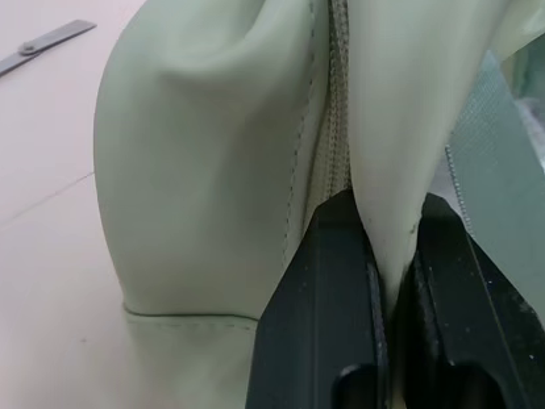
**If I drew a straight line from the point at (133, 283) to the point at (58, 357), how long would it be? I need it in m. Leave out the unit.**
0.107

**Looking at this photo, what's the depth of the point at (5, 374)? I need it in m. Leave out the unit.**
0.202

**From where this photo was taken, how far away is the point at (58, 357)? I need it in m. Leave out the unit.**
0.206

